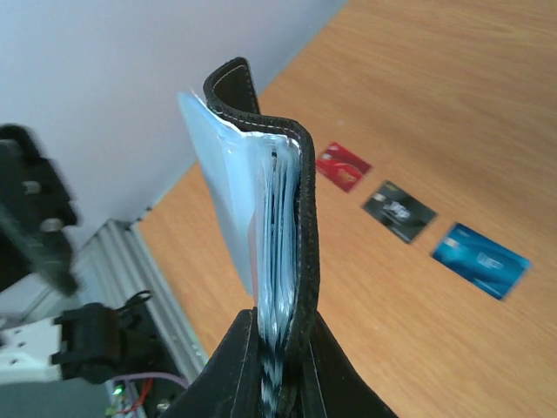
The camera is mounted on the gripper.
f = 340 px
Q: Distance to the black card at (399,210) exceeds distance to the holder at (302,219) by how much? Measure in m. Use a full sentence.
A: Along the viewing axis, the black card at (399,210) lies beyond the holder at (302,219) by 0.362 metres.
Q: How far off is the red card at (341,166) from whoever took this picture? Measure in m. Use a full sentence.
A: From the lens, the red card at (341,166) is about 0.517 metres away.
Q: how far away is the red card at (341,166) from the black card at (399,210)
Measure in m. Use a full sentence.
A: From the black card at (399,210) to the red card at (341,166) it is 0.114 metres.
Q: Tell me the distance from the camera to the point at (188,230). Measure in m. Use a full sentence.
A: Seen from the camera, the point at (188,230) lies at a depth of 0.609 metres.
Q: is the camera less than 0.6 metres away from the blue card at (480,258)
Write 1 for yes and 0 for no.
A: 1
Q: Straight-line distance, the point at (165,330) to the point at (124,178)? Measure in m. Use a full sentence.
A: A straight line from the point at (165,330) to the point at (124,178) would be 0.326 metres long.
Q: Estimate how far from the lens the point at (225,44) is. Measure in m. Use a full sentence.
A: From where the picture was taken, the point at (225,44) is about 0.654 metres away.
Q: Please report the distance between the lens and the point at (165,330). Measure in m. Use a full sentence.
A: The point at (165,330) is at a depth of 0.526 metres.
